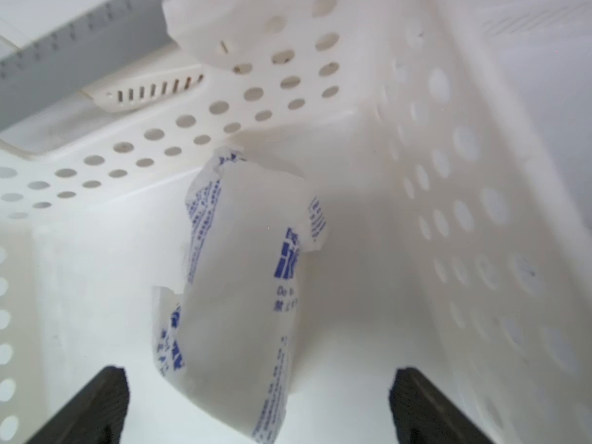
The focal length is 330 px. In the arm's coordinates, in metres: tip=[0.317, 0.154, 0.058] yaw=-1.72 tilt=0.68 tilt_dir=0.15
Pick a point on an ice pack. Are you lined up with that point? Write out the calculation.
Ice pack: pixel (237, 292)
Where the gripper would land, going straight down: (261, 373)
Gap right in the image ≈ -0.009 m
Gap up in the image ≈ 0.023 m
Image right, in the arm's axes = (cos(yaw), sin(yaw)) = (cos(-1.72), sin(-1.72)) = (-0.149, -0.989)
Image up, in the arm's axes = (-sin(yaw), cos(yaw)) = (0.989, -0.149)
Move = gap right × image right + gap up × image up = -0.009 × (-0.149, -0.989) + 0.023 × (0.989, -0.149) = (0.024, 0.005) m
Target = tip + move = (0.317, 0.154) + (0.024, 0.005) = (0.341, 0.159) m
Distance to move = √(0.024² + 0.005²) = 0.025 m
Lined up (within 0.02 m)? 0.025 ≥ 0.02, so no
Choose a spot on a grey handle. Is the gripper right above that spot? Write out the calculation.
Grey handle: pixel (56, 71)
Where the gripper would land, going straight down: (261, 373)
Gap right in the image ≈ -0.059 m
Gap up in the image ≈ 0.086 m
Image right, in the arm's axes = (cos(yaw), sin(yaw)) = (cos(-1.72), sin(-1.72)) = (-0.149, -0.989)
Image up, in the arm's axes = (-sin(yaw), cos(yaw)) = (0.989, -0.149)
Move = gap right × image right + gap up × image up = -0.059 × (-0.149, -0.989) + 0.086 × (0.989, -0.149) = (0.094, 0.046) m
Target = tip + move = (0.317, 0.154) + (0.094, 0.046) = (0.411, 0.200) m
Distance to move = √(0.094² + 0.046²) = 0.105 m
Lined up (within 0.02 m)? 0.105 ≥ 0.02, so no
